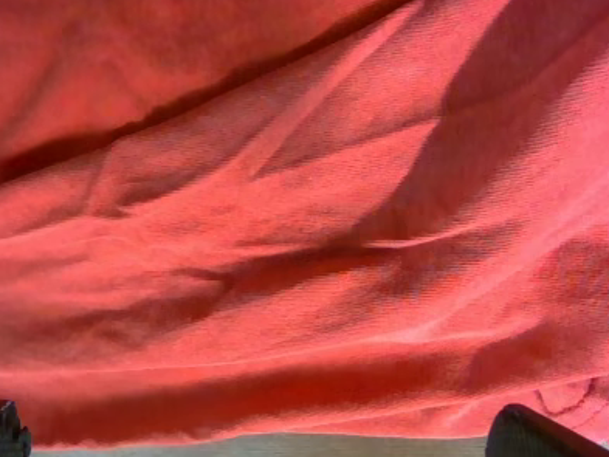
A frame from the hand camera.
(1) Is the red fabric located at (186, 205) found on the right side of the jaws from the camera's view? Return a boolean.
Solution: False
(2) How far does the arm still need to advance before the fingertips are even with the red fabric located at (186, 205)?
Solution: To be level with the red fabric located at (186, 205), the gripper must still advance 8.9 centimetres.
